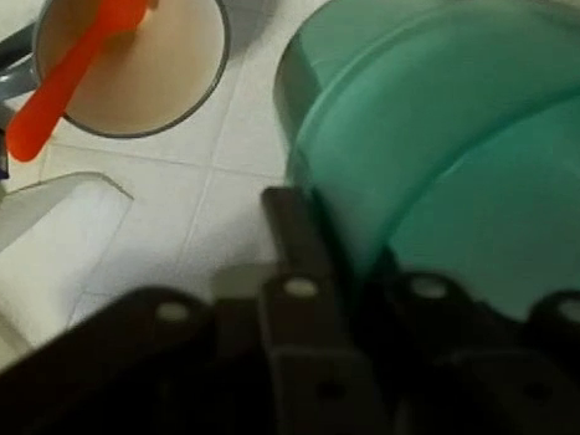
farther target (point (323, 285), point (422, 81)) ... point (422, 81)
depth reading for point (216, 173) ... 0.61 metres
depth at point (363, 219) ... 0.15 metres
